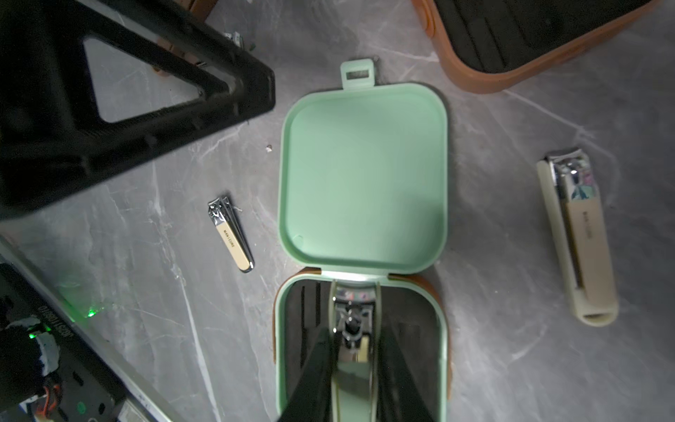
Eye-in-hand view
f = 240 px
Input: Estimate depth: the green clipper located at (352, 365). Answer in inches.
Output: The distance between the lens and the green clipper located at (352, 365) is 3 in.
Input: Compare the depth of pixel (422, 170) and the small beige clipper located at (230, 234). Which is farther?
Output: Of the pair pixel (422, 170) and the small beige clipper located at (230, 234), the one farther out is the small beige clipper located at (230, 234).
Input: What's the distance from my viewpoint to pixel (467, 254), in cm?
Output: The range from the camera to pixel (467, 254) is 14 cm.
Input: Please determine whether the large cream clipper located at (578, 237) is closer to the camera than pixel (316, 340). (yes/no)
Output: no
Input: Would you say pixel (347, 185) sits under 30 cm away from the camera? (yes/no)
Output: yes
